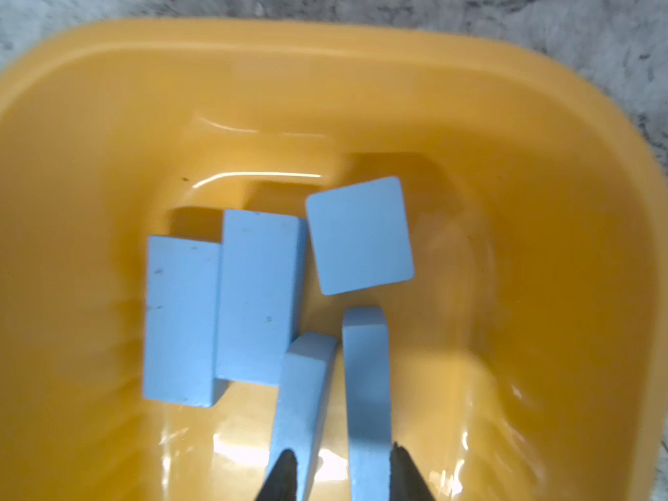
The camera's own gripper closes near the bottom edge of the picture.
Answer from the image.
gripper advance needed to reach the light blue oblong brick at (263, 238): 49 mm
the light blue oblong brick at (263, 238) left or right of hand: Left
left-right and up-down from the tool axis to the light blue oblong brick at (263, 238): 30 mm to the left, 49 mm up
